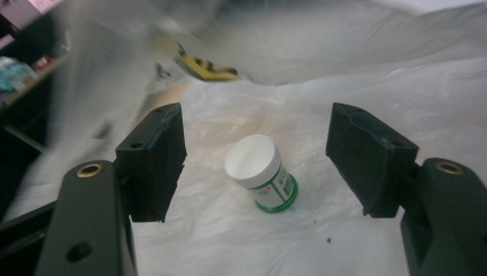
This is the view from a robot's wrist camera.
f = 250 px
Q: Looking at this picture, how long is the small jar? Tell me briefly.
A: close to 65 millimetres
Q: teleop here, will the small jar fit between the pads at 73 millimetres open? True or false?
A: true
